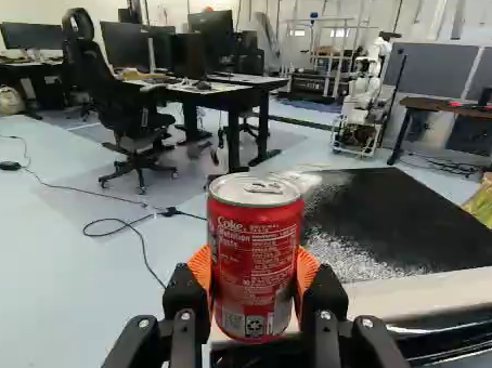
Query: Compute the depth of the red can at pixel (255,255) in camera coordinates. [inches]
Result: 5.6
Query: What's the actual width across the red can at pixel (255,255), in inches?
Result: 1.9
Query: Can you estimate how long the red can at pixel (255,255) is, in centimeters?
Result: 10.7
